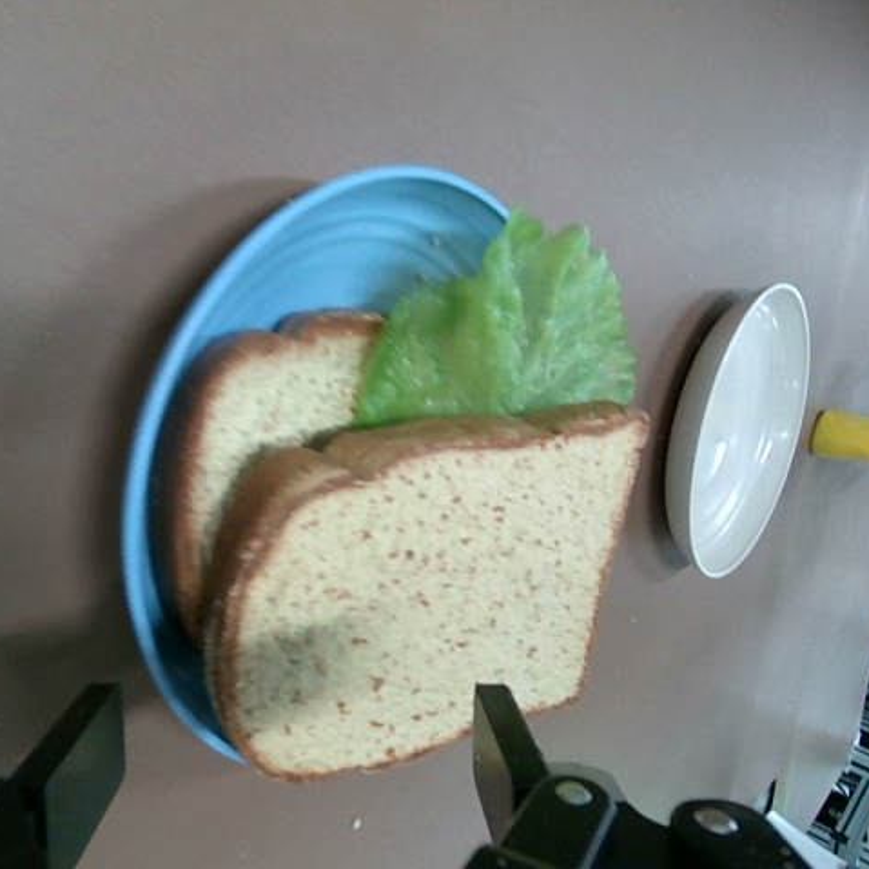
<question>Which way and how far, horizontally and vertically, to line the fingers up with the blue plate @ (376, 233)? Reply in plain English.</question>
<answer>Relative to where the gripper currently aims, the blue plate @ (376, 233) lies 0.021 m right and 0.122 m up.</answer>
<question>Is the gripper currently to the right of the white plate @ (742, 398), so that it must move left?</question>
<answer>No</answer>
<question>the move, not forward, that aims the claw at the slice @ (403, 565)? Reply in plain English.</question>
<answer>Aligning the claw with the slice @ (403, 565) in the gripper's own frame takes 0.027 m right and 0.024 m up.</answer>
